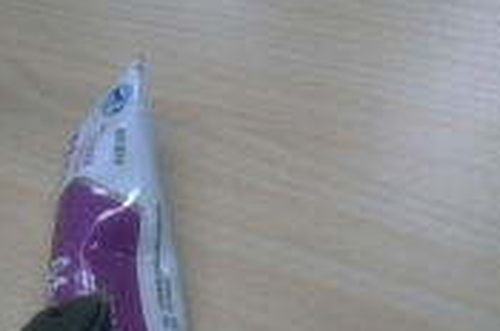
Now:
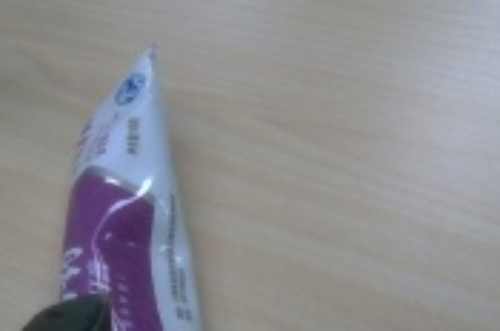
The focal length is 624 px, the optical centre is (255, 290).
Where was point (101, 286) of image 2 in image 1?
[87, 295]
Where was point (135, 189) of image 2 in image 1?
[122, 200]
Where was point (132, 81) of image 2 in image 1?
[119, 92]
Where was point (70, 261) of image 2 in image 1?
[57, 270]
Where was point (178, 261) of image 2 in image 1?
[164, 270]
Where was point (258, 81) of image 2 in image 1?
[244, 91]
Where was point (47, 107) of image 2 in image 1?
[34, 116]
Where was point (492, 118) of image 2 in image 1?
[474, 129]
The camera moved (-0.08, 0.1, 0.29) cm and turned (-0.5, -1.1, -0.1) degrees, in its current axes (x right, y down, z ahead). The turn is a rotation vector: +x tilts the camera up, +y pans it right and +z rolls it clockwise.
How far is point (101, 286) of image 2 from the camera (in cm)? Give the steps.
Same point in image 1: (87, 295)
Lens distortion: small
With the camera's turn undone = (87, 295) rotated by (0.5, 1.1, 0.1) degrees = (100, 289)
Parallax in y = 289 - 286 = 3 px, too small to triangulate
Depth ~ 15.3 cm
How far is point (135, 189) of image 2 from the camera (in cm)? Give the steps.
Same point in image 1: (122, 200)
Lens distortion: small
With the camera's turn undone = (122, 200) rotated by (0.5, 1.1, 0.1) degrees = (134, 195)
Parallax in y = 195 - 189 = 6 px, too small to triangulate
Depth ~ 17.7 cm
